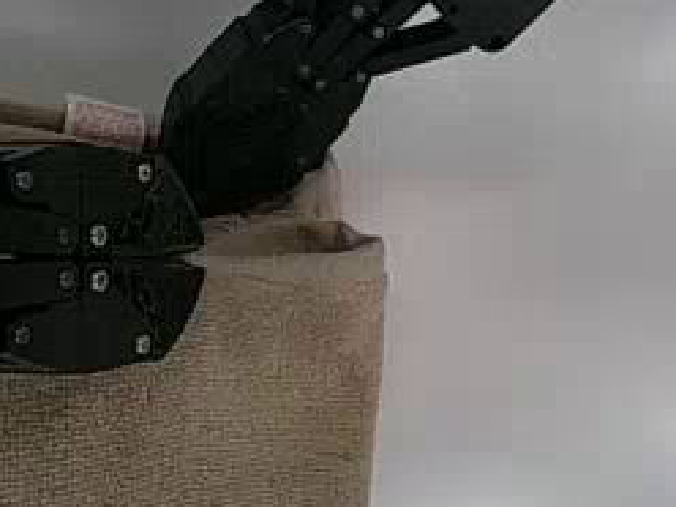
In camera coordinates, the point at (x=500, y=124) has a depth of 34 centimeters.
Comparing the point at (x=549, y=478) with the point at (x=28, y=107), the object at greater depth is the point at (x=549, y=478).
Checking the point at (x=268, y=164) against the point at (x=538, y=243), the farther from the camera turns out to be the point at (x=538, y=243).
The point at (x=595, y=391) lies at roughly 38 centimeters from the camera.
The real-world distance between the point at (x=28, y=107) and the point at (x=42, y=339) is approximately 12 centimeters.
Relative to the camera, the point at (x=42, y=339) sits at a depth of 14 centimeters.
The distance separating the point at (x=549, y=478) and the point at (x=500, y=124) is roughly 22 centimeters.
